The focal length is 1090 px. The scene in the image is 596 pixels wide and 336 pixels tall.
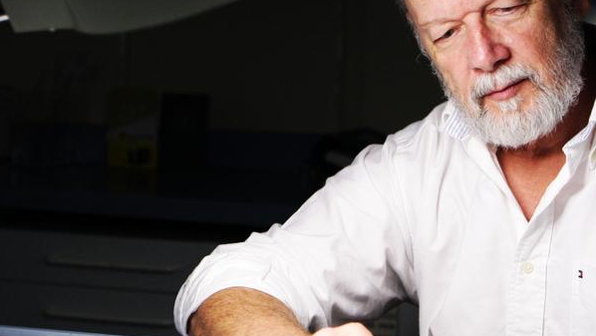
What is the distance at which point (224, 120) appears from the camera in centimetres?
331

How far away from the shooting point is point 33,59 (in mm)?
3425

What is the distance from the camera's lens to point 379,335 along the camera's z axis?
98.5 inches

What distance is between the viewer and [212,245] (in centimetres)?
248

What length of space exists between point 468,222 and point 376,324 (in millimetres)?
1083

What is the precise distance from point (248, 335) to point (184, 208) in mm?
1371

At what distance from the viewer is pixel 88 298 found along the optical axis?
255cm

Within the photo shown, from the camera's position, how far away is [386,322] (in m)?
2.48

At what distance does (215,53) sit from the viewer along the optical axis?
10.9ft

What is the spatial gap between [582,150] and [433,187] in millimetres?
222

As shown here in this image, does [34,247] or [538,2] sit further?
[34,247]

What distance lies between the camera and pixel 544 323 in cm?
137

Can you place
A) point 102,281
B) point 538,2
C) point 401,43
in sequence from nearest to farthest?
point 538,2, point 102,281, point 401,43

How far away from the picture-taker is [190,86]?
334 centimetres

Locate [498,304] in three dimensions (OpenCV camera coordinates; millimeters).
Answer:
(264, 180, 1431)

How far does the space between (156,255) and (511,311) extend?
4.13ft

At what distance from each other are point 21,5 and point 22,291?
182cm

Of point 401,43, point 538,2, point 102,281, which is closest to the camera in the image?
point 538,2

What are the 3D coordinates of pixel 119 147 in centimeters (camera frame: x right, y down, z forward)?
(-51, -6, 311)

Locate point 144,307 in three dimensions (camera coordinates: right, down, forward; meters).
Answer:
(-0.35, 0.32, 2.52)

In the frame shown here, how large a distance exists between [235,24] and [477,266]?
1976 millimetres

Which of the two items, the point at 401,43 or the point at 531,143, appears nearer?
the point at 531,143
